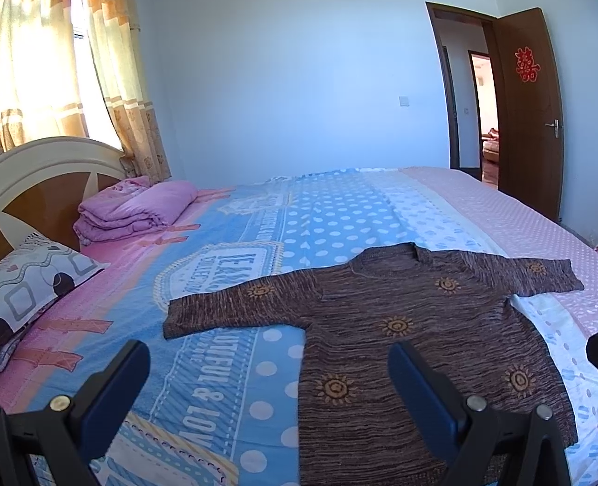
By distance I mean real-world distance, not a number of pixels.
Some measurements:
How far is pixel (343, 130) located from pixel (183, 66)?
Around 1515 mm

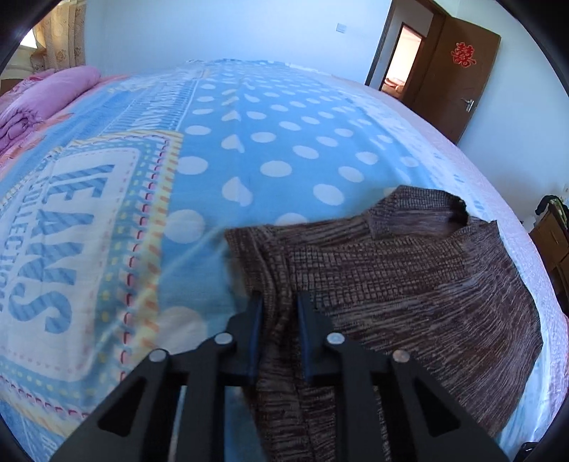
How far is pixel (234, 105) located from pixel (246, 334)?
Around 332 mm

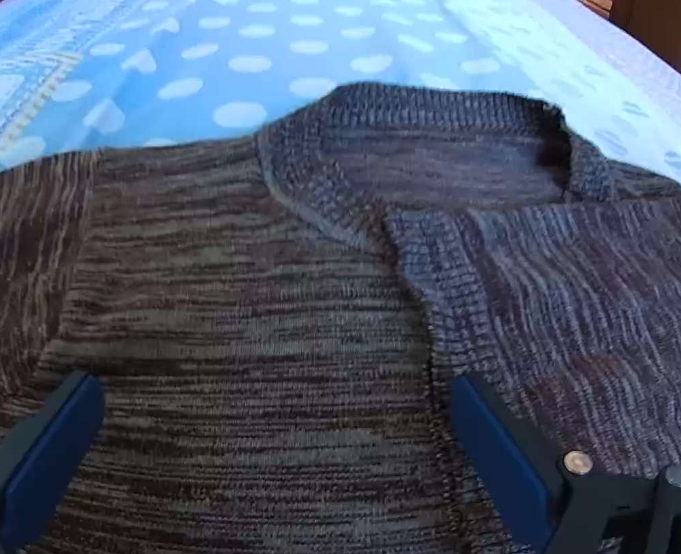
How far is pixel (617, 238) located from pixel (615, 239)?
Around 2 mm

